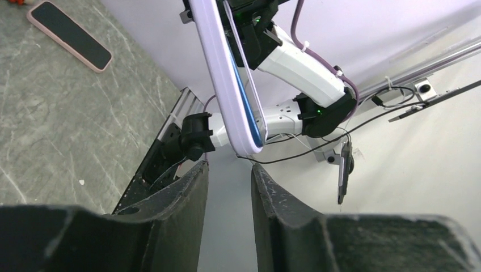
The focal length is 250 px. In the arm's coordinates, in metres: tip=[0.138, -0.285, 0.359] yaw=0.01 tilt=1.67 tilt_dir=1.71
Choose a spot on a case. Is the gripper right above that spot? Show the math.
Case: pixel (224, 79)
Where the gripper would land: below the image
Error right in the image ≈ -0.039 m
Error up in the image ≈ 0.023 m
Image right, in the arm's axes = (cos(yaw), sin(yaw)) = (cos(0.01), sin(0.01)) = (1.000, 0.010)
Image up, in the arm's axes = (-sin(yaw), cos(yaw)) = (-0.010, 1.000)
Move = error right * image right + error up * image up = -0.039 * (1.000, 0.010) + 0.023 * (-0.010, 1.000) = (-0.039, 0.023) m
Goal = tip + move = (0.138, -0.285) + (-0.039, 0.023) = (0.099, -0.262) m
Distance to move = sqrt((-0.039)^2 + 0.023^2) = 0.045 m
Lined up (within 0.02 m)? 0.045 >= 0.02, so no
